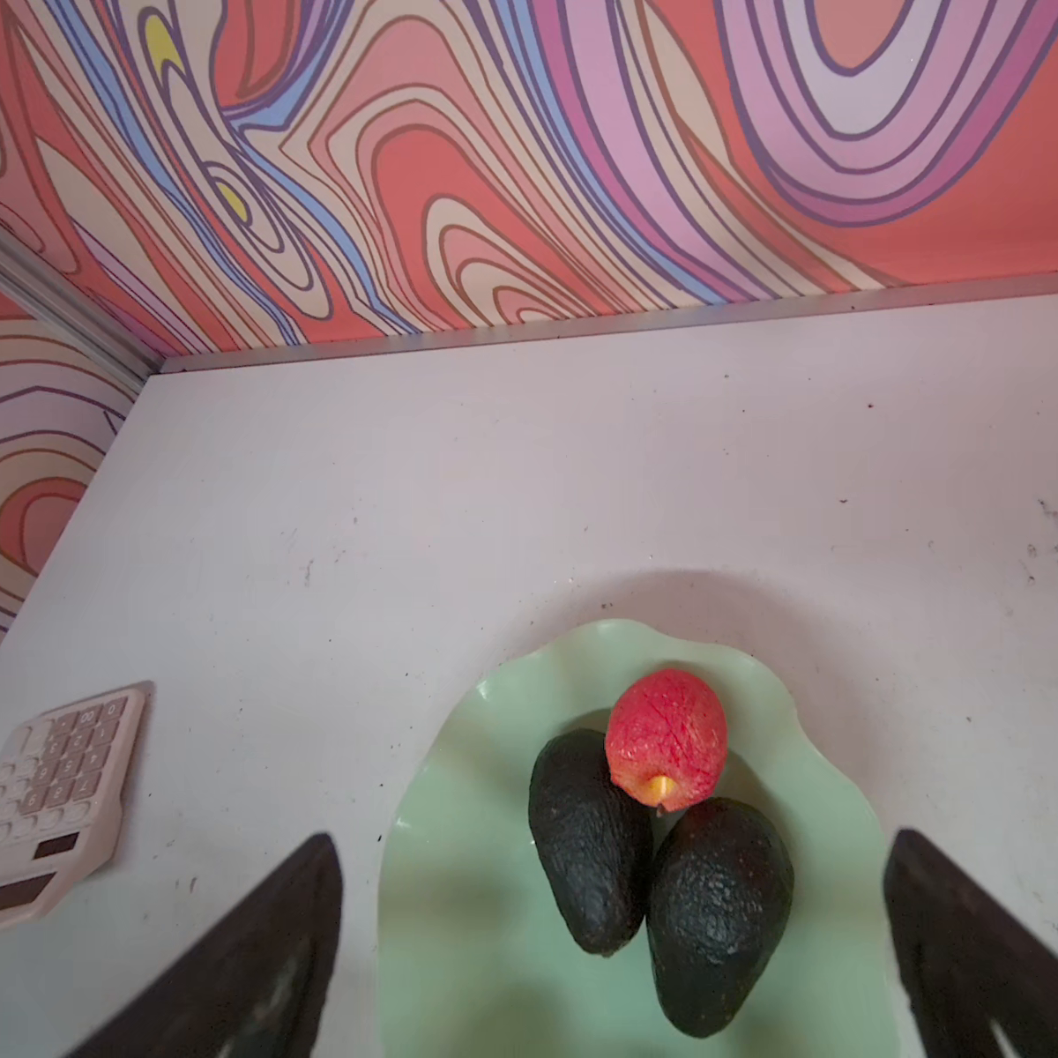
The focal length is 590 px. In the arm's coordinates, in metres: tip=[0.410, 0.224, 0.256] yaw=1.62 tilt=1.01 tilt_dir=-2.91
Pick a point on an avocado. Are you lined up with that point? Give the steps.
Avocado: pixel (722, 887)
Where the gripper would land if it went straight down: (715, 876)
Offset right in the picture ≈ 0.002 m
Offset up in the picture ≈ -0.004 m
Picture right, in the arm's axes = (cos(yaw), sin(yaw)) = (cos(1.62), sin(1.62)) = (-0.049, 0.999)
Picture up, in the arm's axes = (-sin(yaw), cos(yaw)) = (-0.999, -0.049)
Move = offset right × picture right + offset up × picture up = 0.002 × (-0.049, 0.999) + (-0.004) × (-0.999, -0.049) = (0.004, 0.002) m
Target = tip + move = (0.410, 0.224) + (0.004, 0.002) = (0.414, 0.226) m
Distance to move = √(0.004² + 0.002²) = 0.004 m
Lined up (within 0.02 m)? 0.004 < 0.02, so yes
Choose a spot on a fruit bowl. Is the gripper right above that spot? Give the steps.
Fruit bowl: pixel (488, 979)
Where the gripper would land if it went straight down: (715, 876)
Offset right in the picture ≈ -0.118 m
Offset up in the picture ≈ -0.040 m
Picture right, in the arm's axes = (cos(yaw), sin(yaw)) = (cos(1.62), sin(1.62)) = (-0.049, 0.999)
Picture up, in the arm's axes = (-sin(yaw), cos(yaw)) = (-0.999, -0.049)
Move = offset right × picture right + offset up × picture up = -0.118 × (-0.049, 0.999) + (-0.040) × (-0.999, -0.049) = (0.046, -0.116) m
Target = tip + move = (0.410, 0.224) + (0.046, -0.116) = (0.456, 0.108) m
Distance to move = √(0.046² + (-0.116)²) = 0.125 m
Lined up (within 0.02 m)? 0.125 ≥ 0.02, so no
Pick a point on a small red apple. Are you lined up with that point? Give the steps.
Small red apple: pixel (664, 743)
Where the gripper would land if it went straight down: (715, 876)
Offset right in the picture ≈ -0.016 m
Offset up in the picture ≈ 0.047 m
Picture right, in the arm's axes = (cos(yaw), sin(yaw)) = (cos(1.62), sin(1.62)) = (-0.049, 0.999)
Picture up, in the arm's axes = (-sin(yaw), cos(yaw)) = (-0.999, -0.049)
Move = offset right × picture right + offset up × picture up = -0.016 × (-0.049, 0.999) + 0.047 × (-0.999, -0.049) = (-0.046, -0.018) m
Target = tip + move = (0.410, 0.224) + (-0.046, -0.018) = (0.364, 0.206) m
Distance to move = √((-0.046)² + (-0.018)²) = 0.049 m
Lined up (within 0.02 m)? 0.049 ≥ 0.02, so no
